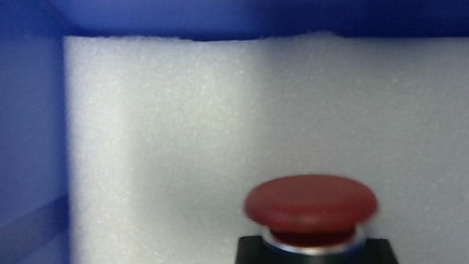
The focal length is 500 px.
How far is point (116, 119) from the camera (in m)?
0.164
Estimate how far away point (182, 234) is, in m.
0.166
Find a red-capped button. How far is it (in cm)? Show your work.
Pixel: (309, 207)
Endpoints: (245, 210), (375, 210)
Span in the image = 375 − 245 = 130 px
True span ≈ 3.7 cm
Depth = focal length × true span ÷ span in the image = 500 × 3.7 ÷ 130 = 14.2 cm
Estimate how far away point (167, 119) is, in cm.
16.4
